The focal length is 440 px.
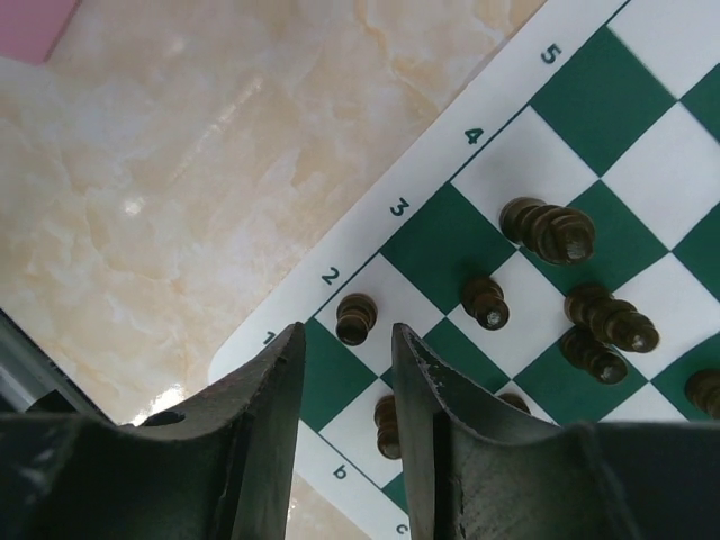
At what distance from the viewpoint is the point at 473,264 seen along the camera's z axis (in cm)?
16.8

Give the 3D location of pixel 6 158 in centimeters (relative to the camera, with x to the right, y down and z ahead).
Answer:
(-14.4, -4.7, 17.8)

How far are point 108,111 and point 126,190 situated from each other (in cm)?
3.1

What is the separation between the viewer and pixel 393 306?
0.173 metres

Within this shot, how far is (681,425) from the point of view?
34 mm

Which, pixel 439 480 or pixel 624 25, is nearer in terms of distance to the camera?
pixel 439 480

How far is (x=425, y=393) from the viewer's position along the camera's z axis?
89mm

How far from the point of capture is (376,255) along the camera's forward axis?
17.0 cm

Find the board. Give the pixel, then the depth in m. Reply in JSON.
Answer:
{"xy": [366, 242], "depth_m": 0.170}

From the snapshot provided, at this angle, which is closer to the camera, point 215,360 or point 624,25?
point 624,25

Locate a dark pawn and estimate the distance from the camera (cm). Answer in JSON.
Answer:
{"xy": [357, 318], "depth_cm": 15.1}

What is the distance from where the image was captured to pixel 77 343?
0.191m

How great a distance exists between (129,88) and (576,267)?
0.183 metres

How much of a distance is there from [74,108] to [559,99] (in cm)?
18.3

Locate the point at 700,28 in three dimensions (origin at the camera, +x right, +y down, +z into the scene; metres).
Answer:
(0.113, -0.082, 0.146)

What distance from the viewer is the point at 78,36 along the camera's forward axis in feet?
0.544

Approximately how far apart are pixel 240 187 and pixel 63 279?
0.089m

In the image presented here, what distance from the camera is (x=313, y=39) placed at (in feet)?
0.519
